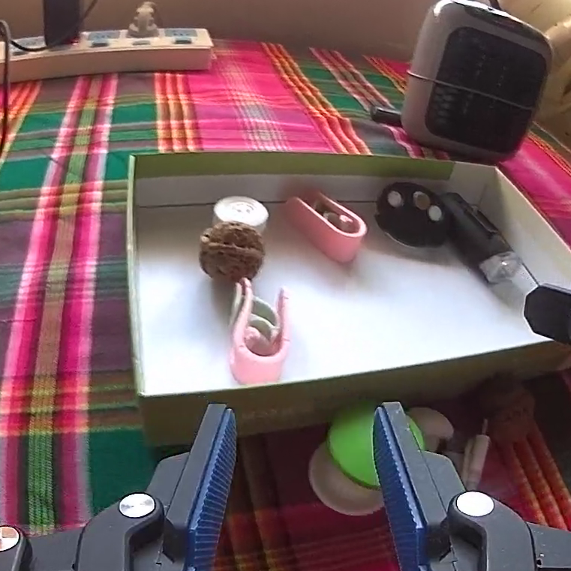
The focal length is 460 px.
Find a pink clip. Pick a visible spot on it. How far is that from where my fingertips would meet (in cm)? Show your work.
Where the fingertips would meet: at (301, 418), depth ≈ 13.1 cm
Pink clip: at (333, 226), depth ≈ 23.6 cm
Forward = object depth - fingertip depth = 23.6 - 13.1 = 10.5 cm
Right of the fingertips ≈ 1.6 cm
Down from the fingertips ≈ -7.1 cm
Straight-line distance = √(forward² + right² + down²) = √(10.5² + 1.6² + (-7.1)²) = 12.8 cm
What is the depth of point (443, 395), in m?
0.19
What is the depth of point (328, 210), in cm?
25.3
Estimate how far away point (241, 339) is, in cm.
17.3
